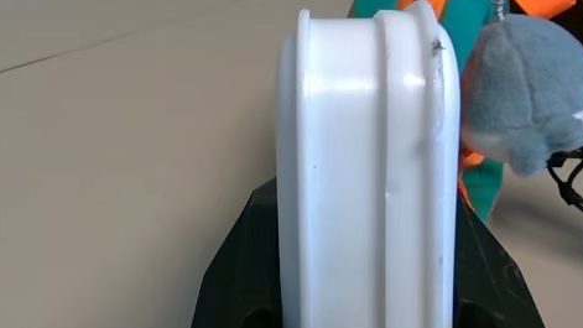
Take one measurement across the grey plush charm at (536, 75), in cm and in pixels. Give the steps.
Physical span ≈ 8.1 cm
Edges: (505, 161), (555, 25)
Span in the image = √((555 − 505)² + (161 − 25)²) = 145 px
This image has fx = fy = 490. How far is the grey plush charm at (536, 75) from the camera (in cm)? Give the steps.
Distance from the camera = focal length × physical span ÷ span in the image = 490 × 8.1 ÷ 145 = 27.4 cm
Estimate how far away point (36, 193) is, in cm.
35.6
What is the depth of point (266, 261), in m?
0.088
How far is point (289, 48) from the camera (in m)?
0.078
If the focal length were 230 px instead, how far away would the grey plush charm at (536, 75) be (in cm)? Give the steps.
Distance from the camera = focal length × physical span ÷ span in the image = 230 × 8.1 ÷ 145 = 12.8 cm
